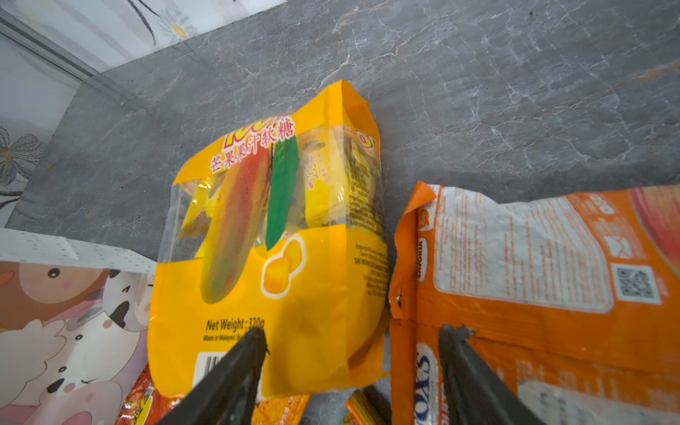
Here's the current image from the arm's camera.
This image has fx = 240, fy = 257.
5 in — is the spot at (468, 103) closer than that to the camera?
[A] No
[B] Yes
[A]
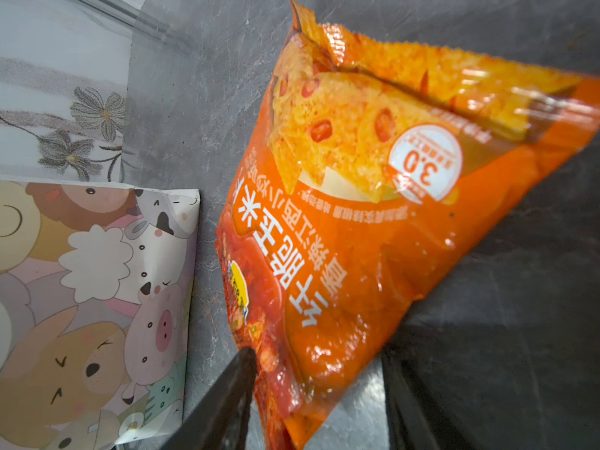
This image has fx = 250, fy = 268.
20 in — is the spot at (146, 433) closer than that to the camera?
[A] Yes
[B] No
[A]
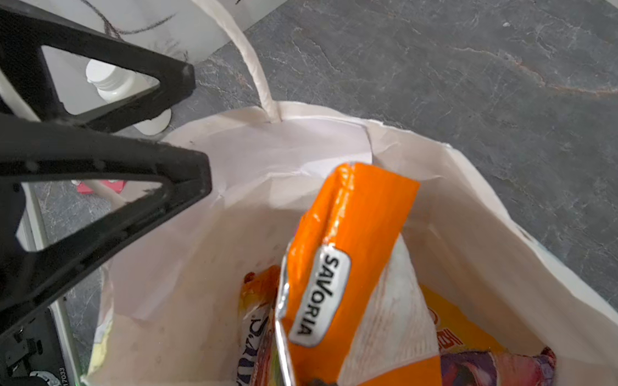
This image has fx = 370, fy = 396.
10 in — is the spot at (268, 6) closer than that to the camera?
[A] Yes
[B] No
[B]
